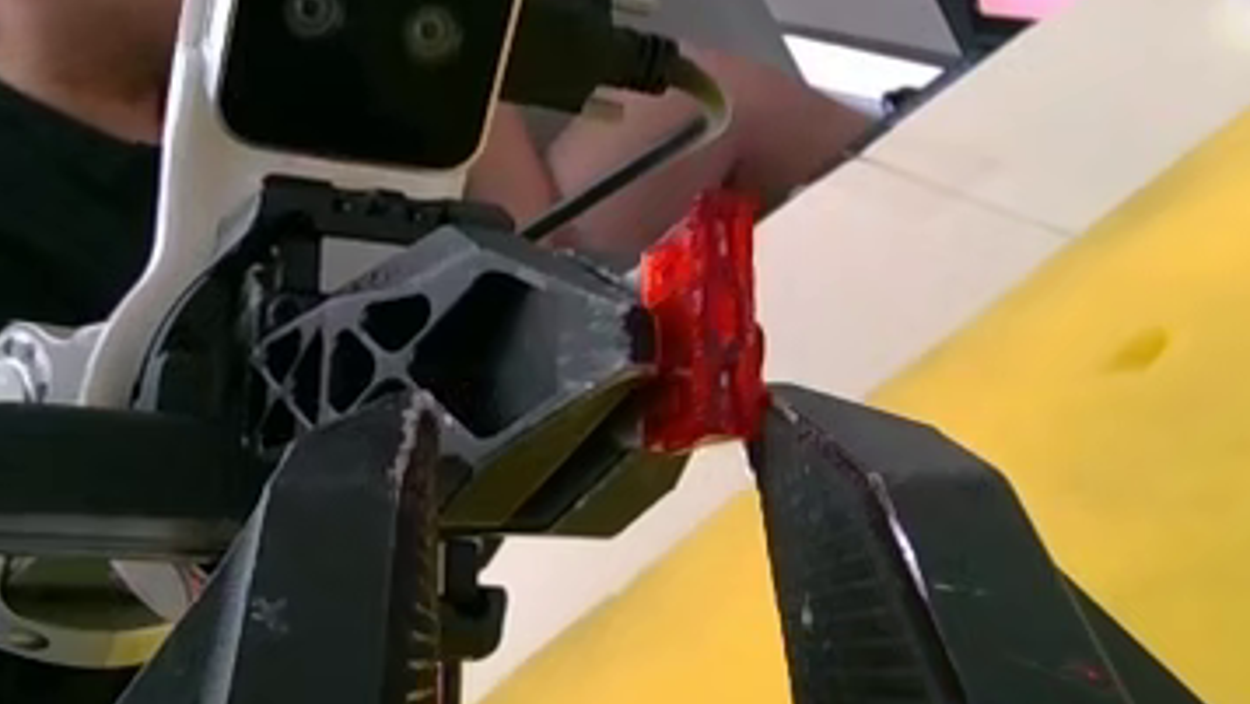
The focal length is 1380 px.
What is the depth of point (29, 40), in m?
0.928
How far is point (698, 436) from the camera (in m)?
0.101
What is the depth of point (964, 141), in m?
0.673
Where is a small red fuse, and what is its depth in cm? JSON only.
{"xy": [709, 394], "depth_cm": 10.0}
